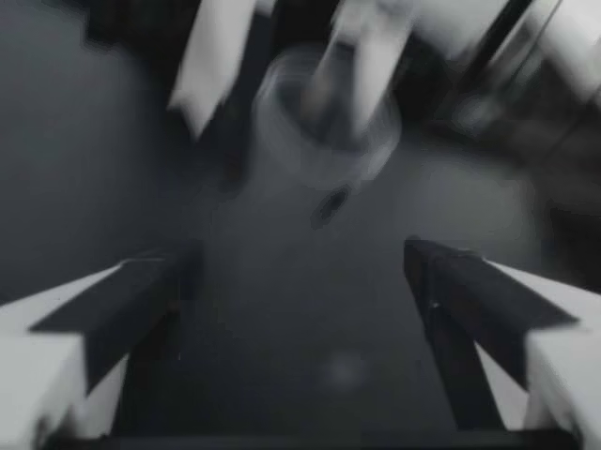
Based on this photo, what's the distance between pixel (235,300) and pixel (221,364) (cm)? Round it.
5 cm
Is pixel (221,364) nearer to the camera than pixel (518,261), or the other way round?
pixel (221,364)
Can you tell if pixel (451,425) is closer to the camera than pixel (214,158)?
yep
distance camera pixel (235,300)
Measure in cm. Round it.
36 cm
